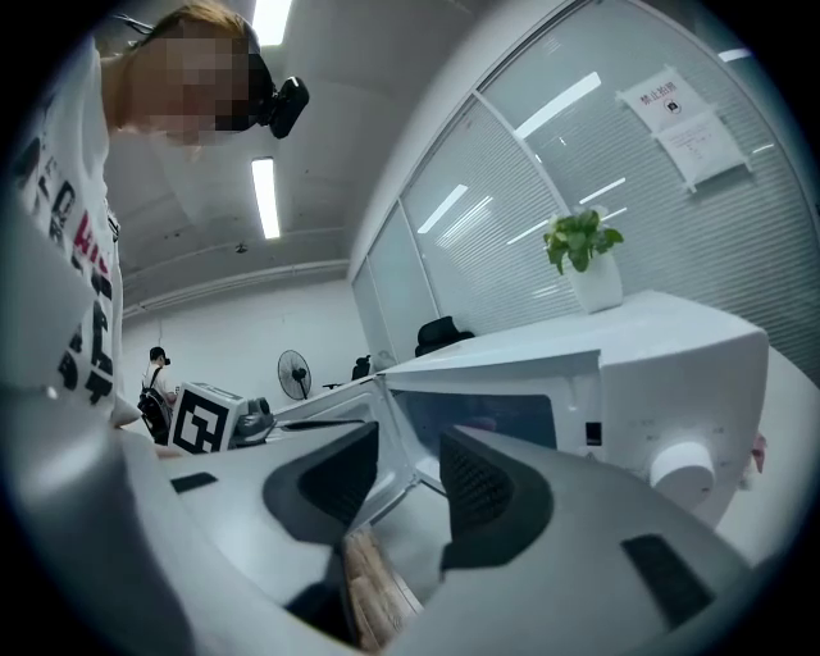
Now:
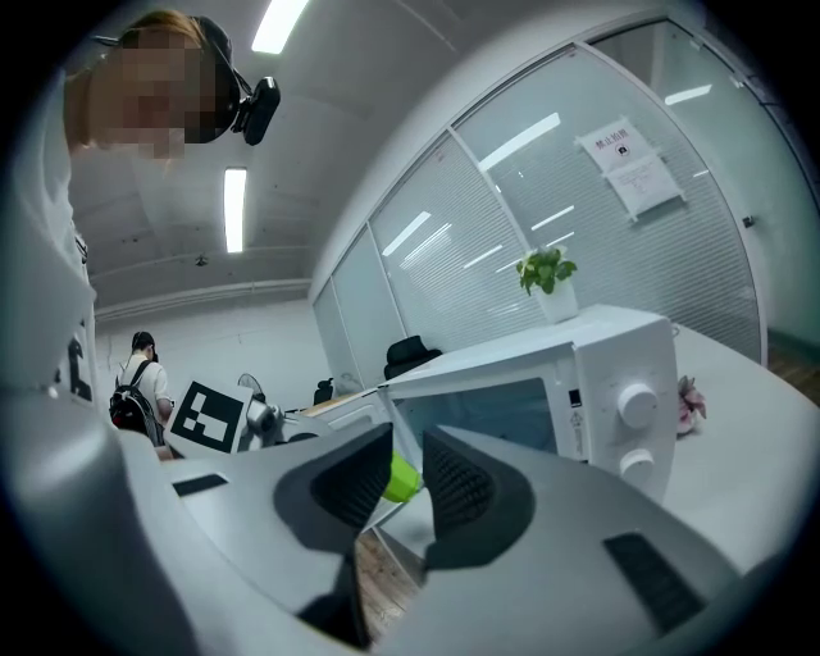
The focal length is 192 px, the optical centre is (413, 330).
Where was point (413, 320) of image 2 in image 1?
[446, 301]
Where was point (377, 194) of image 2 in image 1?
[406, 168]
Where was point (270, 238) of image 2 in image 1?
[307, 222]
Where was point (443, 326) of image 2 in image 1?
[480, 306]
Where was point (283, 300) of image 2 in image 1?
[323, 281]
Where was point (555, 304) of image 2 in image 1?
[591, 287]
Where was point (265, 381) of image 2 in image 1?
[310, 356]
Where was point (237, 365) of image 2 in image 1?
[281, 343]
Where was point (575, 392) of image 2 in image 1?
[596, 426]
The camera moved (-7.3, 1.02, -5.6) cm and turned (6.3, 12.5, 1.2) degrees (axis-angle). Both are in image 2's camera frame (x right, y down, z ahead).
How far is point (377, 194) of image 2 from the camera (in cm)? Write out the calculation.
Match in image 1: (406, 168)
Lens distortion: too large to triangulate
Depth ≈ 157.2 cm
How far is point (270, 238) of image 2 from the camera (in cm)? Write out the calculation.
Match in image 1: (307, 222)
Lens distortion: too large to triangulate
Depth ≈ 269.3 cm
